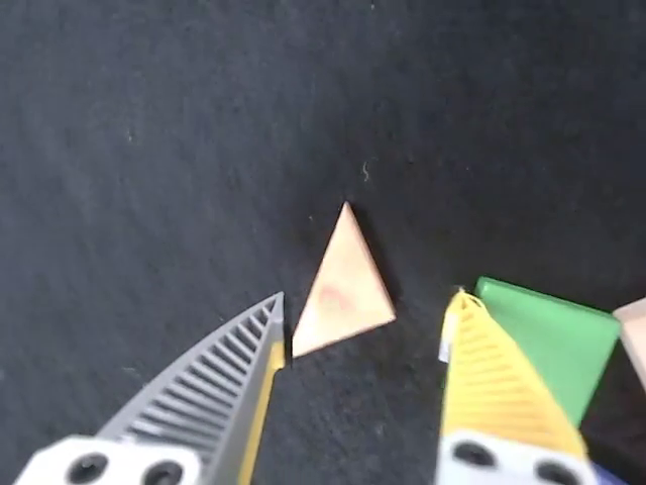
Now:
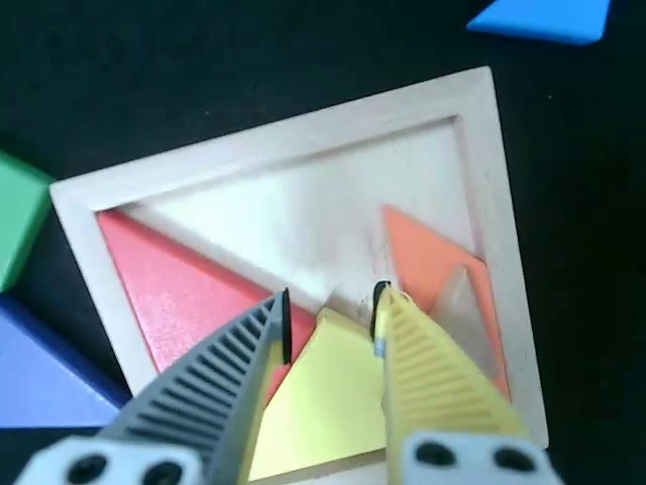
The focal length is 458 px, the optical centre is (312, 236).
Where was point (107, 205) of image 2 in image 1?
out of view
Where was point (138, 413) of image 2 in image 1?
on the gripper
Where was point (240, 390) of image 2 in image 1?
on the gripper
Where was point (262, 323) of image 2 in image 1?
on the gripper
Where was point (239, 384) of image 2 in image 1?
on the gripper
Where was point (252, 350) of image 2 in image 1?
on the gripper
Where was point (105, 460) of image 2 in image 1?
on the gripper
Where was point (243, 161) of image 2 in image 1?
out of view
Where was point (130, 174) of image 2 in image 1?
out of view
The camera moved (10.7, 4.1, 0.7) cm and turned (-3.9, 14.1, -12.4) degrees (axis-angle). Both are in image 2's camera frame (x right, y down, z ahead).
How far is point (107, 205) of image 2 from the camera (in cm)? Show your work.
Match in image 1: out of view, so can't triangulate
Depth ≈ 12.5 cm
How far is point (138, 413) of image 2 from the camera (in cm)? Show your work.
Match in image 1: it moves with the camera, so can't triangulate
Depth ≈ 8.4 cm
